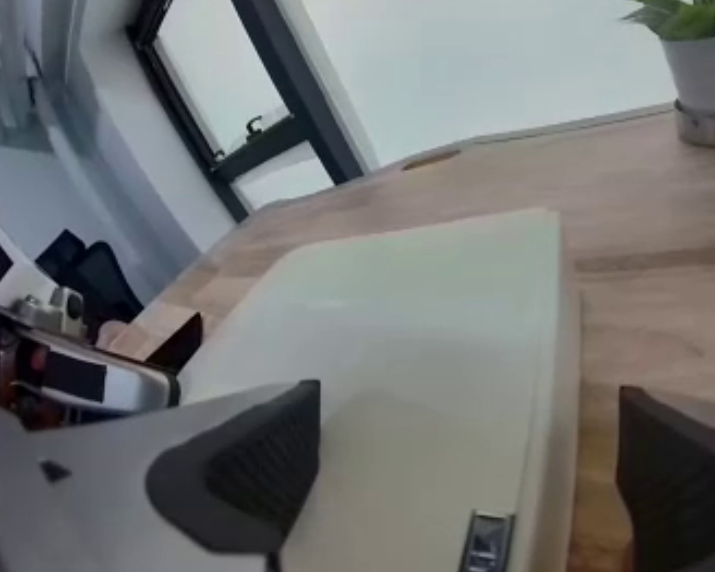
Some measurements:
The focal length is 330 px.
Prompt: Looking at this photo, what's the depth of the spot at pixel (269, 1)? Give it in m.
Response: Roughly 0.822 meters

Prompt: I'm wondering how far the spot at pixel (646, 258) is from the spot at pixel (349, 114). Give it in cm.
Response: Roughly 104.5 centimeters

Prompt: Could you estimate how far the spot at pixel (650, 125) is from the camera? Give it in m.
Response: Roughly 0.235 meters

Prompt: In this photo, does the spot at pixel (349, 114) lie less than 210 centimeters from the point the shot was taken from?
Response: Yes

